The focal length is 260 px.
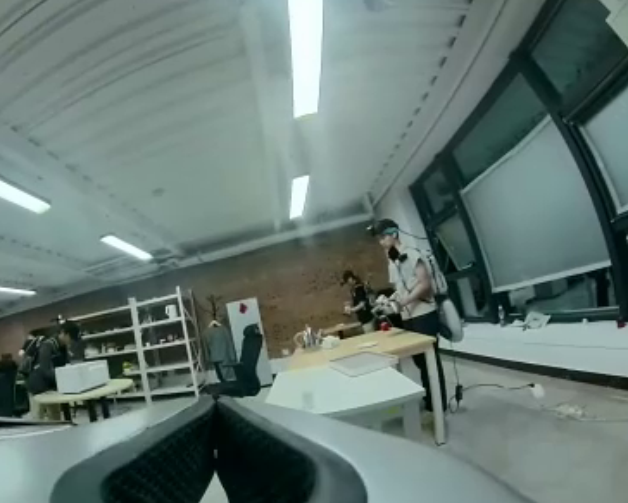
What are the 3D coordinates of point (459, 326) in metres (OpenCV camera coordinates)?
(1.219, 0.576, 2.131)

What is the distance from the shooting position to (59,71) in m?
0.948

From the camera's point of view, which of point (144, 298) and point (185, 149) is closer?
point (185, 149)

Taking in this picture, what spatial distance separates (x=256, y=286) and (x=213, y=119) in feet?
10.900

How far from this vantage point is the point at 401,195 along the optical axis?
433.5 cm

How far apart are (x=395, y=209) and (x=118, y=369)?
556.4cm

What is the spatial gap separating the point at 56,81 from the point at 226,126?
1.465 metres

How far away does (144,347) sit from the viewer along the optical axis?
376.8 cm

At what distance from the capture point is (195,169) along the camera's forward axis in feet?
8.606

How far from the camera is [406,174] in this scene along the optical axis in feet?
12.895

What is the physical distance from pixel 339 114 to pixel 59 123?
2.553 m

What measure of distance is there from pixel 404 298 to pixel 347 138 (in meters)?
1.963

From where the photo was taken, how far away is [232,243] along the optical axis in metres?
5.004

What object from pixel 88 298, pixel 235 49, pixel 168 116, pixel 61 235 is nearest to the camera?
pixel 235 49

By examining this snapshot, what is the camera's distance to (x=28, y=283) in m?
3.301

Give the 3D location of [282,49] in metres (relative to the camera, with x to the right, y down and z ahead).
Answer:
(-0.126, -1.457, 1.666)

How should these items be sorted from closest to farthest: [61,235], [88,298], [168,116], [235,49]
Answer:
[235,49] < [168,116] < [61,235] < [88,298]

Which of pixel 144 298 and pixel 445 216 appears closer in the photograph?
pixel 445 216

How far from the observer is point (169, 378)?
4.048 metres

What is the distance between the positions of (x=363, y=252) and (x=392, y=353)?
3617mm

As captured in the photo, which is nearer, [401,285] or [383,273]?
[401,285]

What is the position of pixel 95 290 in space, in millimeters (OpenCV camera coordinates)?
(-4681, 817, 4295)

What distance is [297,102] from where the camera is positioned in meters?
1.805
